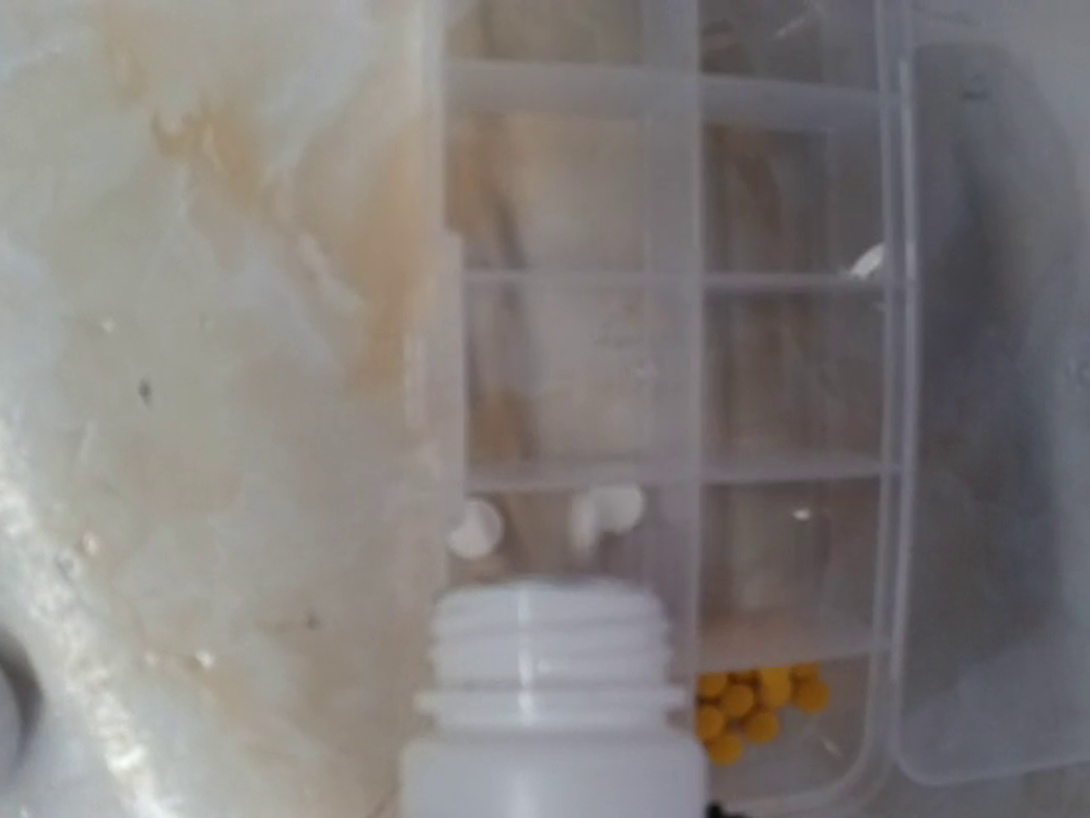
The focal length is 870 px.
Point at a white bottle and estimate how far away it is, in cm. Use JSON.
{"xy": [550, 708], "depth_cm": 8.0}
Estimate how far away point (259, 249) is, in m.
0.113
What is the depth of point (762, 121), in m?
0.126
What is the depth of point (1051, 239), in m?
0.139
